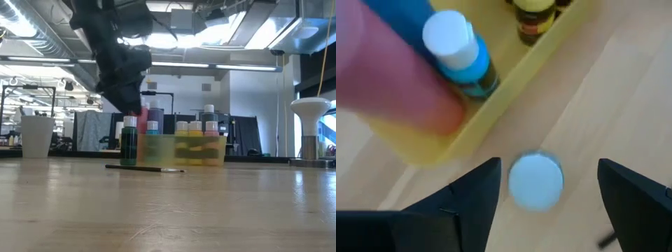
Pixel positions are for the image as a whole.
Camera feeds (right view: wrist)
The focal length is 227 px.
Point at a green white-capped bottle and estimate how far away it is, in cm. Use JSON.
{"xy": [536, 181], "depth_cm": 10.9}
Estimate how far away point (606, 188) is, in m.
0.09
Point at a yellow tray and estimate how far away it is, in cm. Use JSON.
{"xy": [511, 77], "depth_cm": 15.6}
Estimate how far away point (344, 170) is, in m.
0.21
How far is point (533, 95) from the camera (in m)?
0.22
